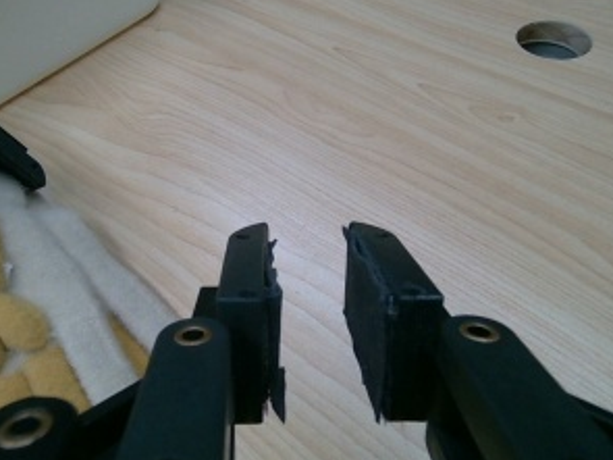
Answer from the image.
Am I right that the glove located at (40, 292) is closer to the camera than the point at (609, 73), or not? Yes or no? Yes
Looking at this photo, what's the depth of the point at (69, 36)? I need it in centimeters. Somewhere near 33.8 cm.
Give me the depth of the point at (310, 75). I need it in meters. Its depth is about 0.329 m.
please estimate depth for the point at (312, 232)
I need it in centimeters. 24.6 cm or so.
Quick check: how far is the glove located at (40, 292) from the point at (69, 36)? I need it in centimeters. ~24.6 cm
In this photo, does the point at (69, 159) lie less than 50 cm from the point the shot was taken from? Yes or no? Yes
